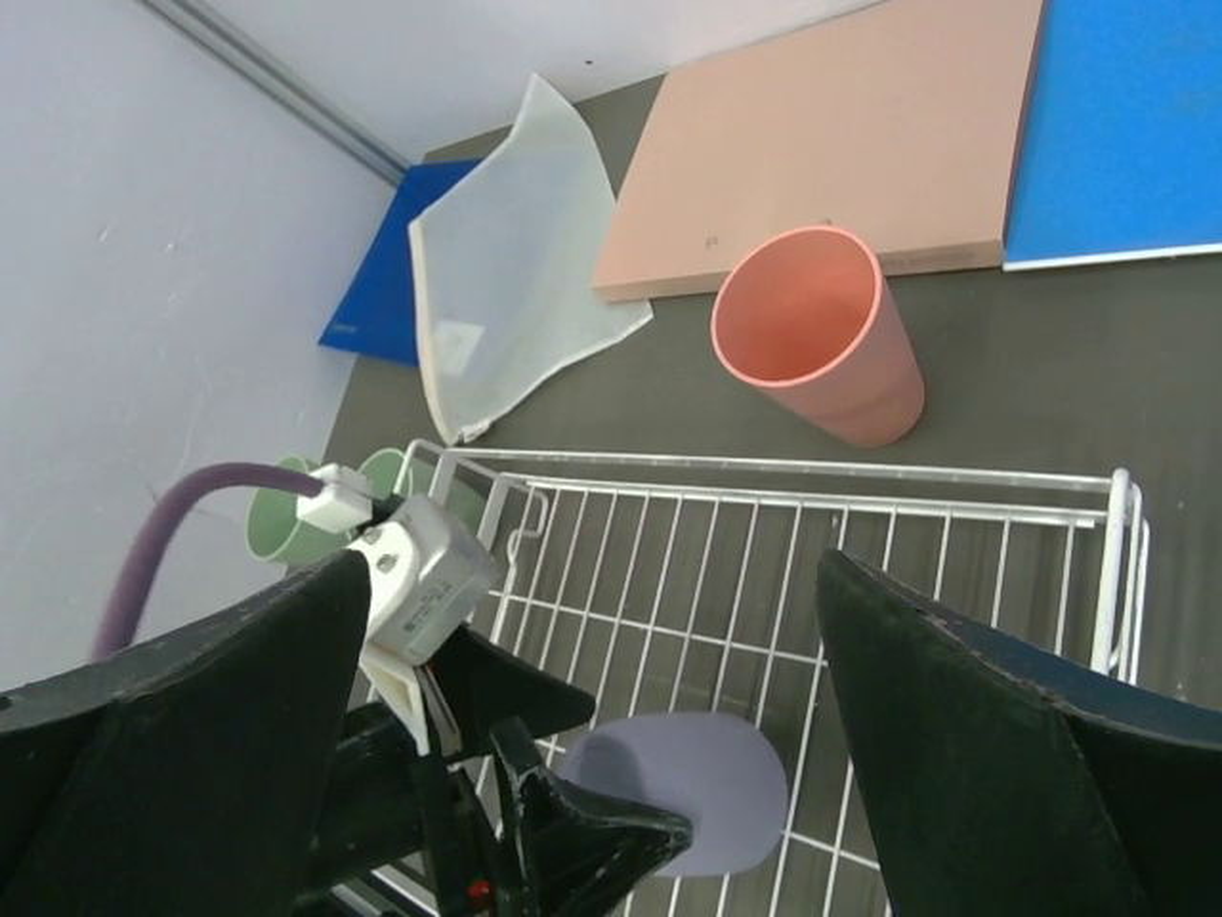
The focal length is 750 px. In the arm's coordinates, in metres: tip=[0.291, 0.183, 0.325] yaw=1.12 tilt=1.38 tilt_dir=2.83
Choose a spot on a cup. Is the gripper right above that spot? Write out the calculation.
Cup: pixel (808, 329)
Going straight down, the gripper lands at: (957, 729)
Offset right in the image: about -0.023 m
Offset up in the image: about 0.212 m
Image right, in the arm's axes = (cos(yaw), sin(yaw)) = (cos(1.12), sin(1.12)) = (0.436, 0.900)
Image up, in the arm's axes = (-sin(yaw), cos(yaw)) = (-0.900, 0.436)
Move = offset right * image right + offset up * image up = -0.023 * (0.436, 0.900) + 0.212 * (-0.900, 0.436) = (-0.201, 0.072) m
Goal = tip + move = (0.291, 0.183) + (-0.201, 0.072) = (0.090, 0.255) m
Length of the move = sqrt((-0.201)^2 + 0.072^2) = 0.214 m
Lined up (within 0.02 m)? 0.214 >= 0.02, so no
